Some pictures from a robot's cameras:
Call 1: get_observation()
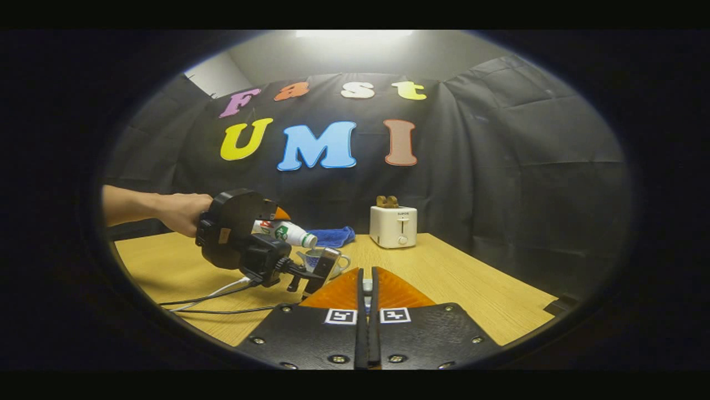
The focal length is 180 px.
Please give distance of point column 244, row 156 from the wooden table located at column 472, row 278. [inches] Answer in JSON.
{"result_in": 42.2}
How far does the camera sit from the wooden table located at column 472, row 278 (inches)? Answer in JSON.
{"result_in": 10.7}
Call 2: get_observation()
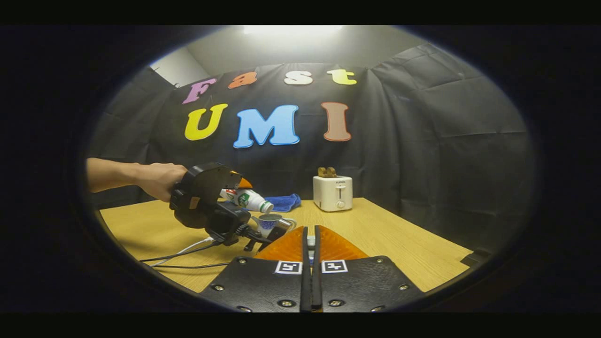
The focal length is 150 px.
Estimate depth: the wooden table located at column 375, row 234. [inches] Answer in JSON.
{"result_in": 11.9}
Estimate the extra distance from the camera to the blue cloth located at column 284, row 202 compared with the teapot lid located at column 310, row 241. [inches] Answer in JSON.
{"result_in": 20.4}
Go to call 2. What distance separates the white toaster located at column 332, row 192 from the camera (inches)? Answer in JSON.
{"result_in": 20.8}
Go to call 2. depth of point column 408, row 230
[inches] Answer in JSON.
{"result_in": 11.2}
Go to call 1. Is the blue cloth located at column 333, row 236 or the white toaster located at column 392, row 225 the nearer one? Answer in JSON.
{"result": "white toaster"}
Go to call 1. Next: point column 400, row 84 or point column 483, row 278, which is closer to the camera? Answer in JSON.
{"result": "point column 483, row 278"}
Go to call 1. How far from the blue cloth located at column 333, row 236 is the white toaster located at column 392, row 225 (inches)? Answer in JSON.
{"result_in": 8.9}
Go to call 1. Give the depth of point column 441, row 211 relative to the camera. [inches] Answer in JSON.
{"result_in": 27.9}
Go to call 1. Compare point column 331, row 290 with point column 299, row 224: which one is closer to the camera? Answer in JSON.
{"result": "point column 331, row 290"}
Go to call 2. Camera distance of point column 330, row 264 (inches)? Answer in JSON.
{"result_in": 2.7}
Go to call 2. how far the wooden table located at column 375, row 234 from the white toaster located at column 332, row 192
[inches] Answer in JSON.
{"result_in": 10.0}
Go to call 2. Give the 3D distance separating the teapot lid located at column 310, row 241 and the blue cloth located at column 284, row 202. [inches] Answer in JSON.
{"result_in": 20.9}
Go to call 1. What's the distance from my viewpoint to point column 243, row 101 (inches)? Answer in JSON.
{"result_in": 31.3}
